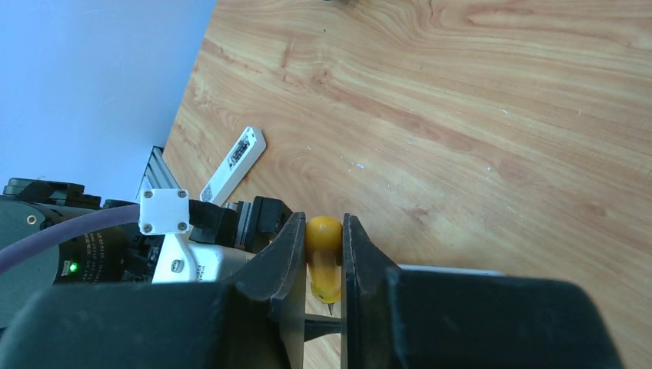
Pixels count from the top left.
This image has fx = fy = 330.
Q1. What's the depth to the spot at (503, 34)?
Options: 24 centimeters | 51 centimeters
A1. 24 centimeters

Q2. What depth does the camera see the spot at (579, 61) at?
Options: 20 centimeters | 11 centimeters | 35 centimeters
A2. 20 centimeters

Q3. Under 8 centimeters from the camera, the spot at (336, 279)?
Options: Yes | No
A3. No

Q4. How far away from the viewer does the spot at (447, 84) sit?
Options: 45 centimeters | 26 centimeters | 15 centimeters
A4. 26 centimeters

Q5. If I drew a straight line from the spot at (211, 80) to the spot at (503, 34), how long would it be?
Options: 30 centimeters | 49 centimeters
A5. 49 centimeters

